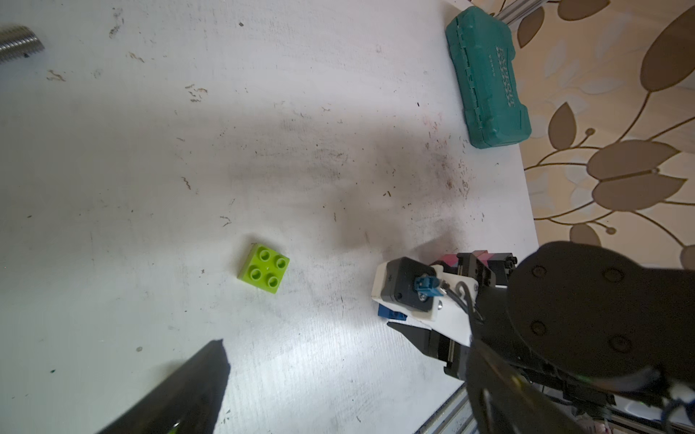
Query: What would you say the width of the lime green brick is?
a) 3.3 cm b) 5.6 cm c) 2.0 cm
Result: a
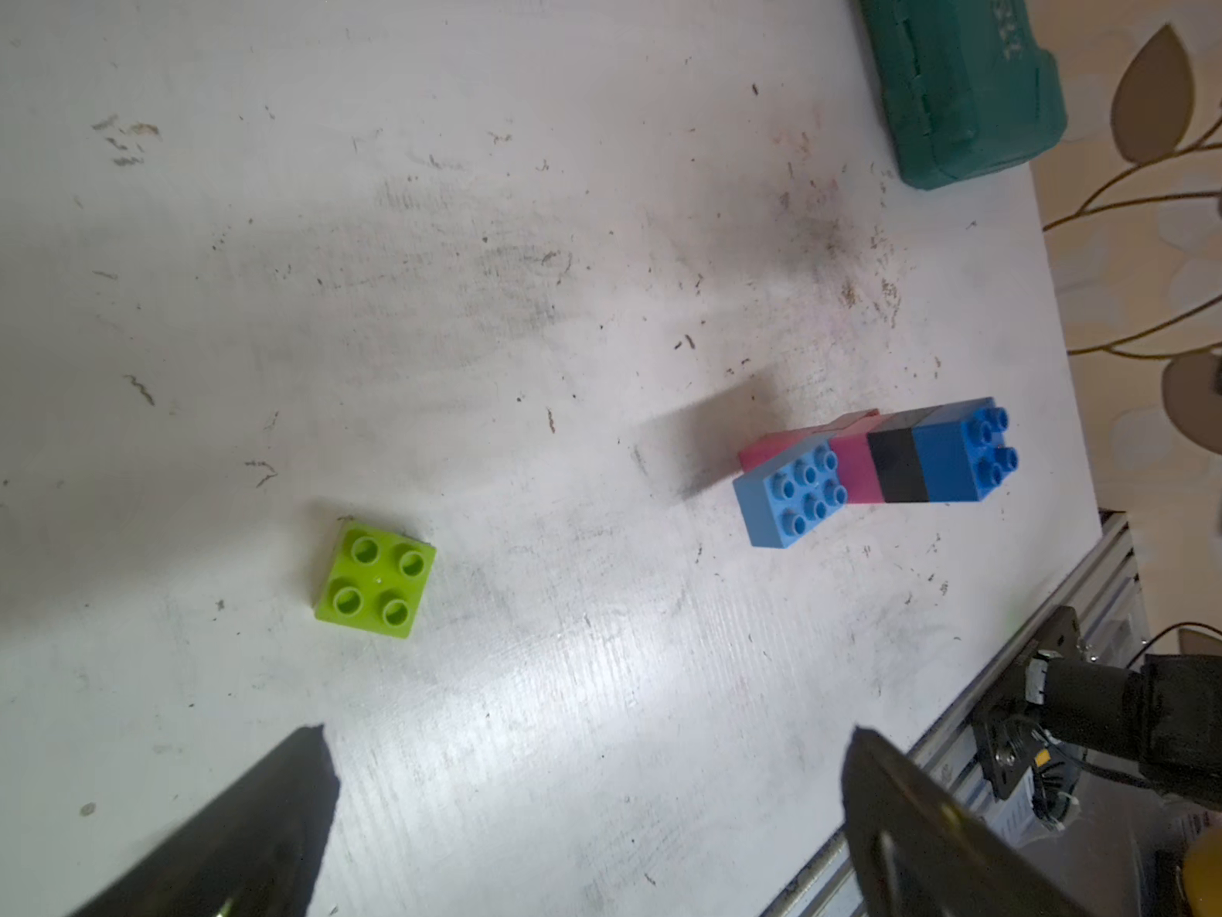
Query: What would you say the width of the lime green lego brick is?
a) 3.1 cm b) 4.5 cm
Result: a
